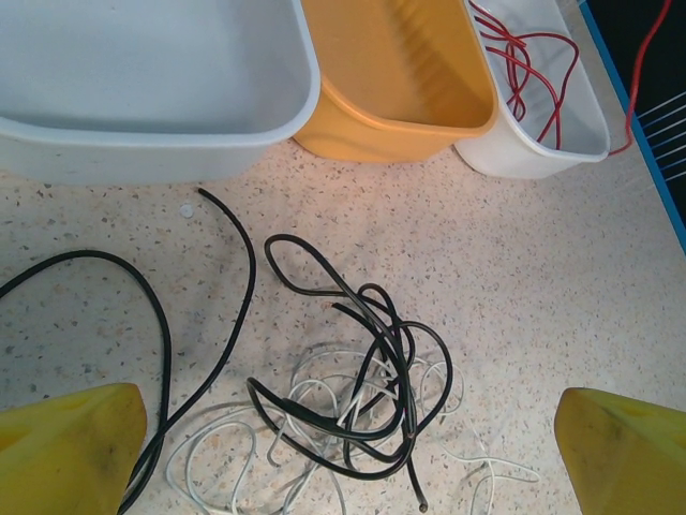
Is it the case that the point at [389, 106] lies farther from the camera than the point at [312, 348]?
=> Yes.
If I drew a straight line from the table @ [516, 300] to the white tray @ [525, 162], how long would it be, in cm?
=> ~11.4 centimeters.
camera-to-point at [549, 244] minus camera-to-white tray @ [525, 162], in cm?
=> ~5.7 centimeters.
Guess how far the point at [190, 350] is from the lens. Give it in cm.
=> ~20.5 centimeters.
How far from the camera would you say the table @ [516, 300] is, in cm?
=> ~34.5 centimeters.
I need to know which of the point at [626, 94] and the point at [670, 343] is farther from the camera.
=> The point at [626, 94].
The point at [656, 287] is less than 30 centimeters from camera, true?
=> No.
